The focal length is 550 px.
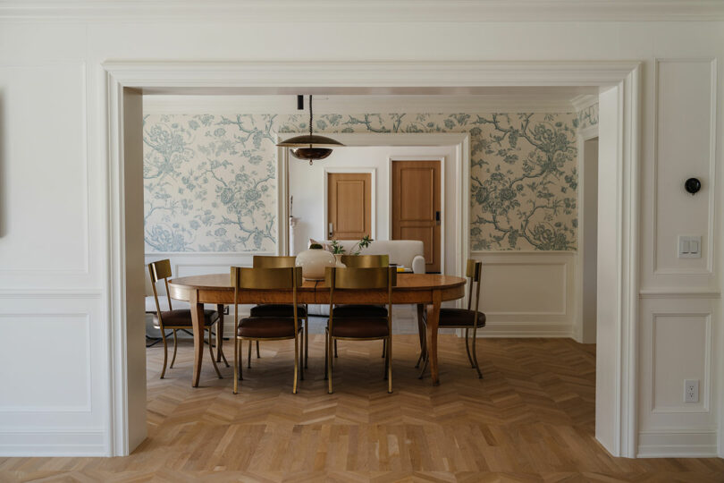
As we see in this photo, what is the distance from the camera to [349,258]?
15.7ft

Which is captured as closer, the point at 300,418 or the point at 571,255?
the point at 300,418

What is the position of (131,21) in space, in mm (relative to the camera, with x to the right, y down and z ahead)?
(-1218, -1161, 2912)

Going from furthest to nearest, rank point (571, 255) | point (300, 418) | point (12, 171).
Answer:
point (571, 255) > point (300, 418) > point (12, 171)

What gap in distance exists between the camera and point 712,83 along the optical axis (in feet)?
9.57

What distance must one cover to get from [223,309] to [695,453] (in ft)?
11.4

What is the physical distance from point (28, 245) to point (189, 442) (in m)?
1.39

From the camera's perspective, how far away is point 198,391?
4.11 meters

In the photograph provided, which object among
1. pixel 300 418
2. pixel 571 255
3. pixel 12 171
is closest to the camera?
pixel 12 171

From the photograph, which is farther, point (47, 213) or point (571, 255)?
point (571, 255)

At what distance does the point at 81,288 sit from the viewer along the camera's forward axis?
116 inches

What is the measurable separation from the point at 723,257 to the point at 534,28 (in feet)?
5.20

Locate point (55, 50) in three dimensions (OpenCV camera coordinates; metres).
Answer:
(-1.62, -1.01, 2.91)

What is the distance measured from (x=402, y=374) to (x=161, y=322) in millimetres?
1979

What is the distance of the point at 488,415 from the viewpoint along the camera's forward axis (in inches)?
141

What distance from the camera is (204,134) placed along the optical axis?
19.8 ft

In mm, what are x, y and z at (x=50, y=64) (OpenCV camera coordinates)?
(-1647, -934, 2910)

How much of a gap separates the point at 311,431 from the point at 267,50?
2.19 meters

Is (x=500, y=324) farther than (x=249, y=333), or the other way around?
(x=500, y=324)

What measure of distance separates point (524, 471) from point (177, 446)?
1873mm

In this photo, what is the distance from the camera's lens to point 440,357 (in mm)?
5133

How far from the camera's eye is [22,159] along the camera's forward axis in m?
2.93

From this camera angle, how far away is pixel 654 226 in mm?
2941
